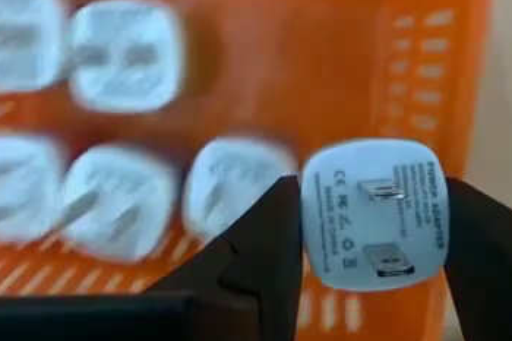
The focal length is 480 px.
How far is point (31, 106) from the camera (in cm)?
15.5
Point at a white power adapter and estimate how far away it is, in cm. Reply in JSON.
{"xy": [375, 189], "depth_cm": 9.2}
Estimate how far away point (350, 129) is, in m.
0.162
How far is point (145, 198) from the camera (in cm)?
12.9
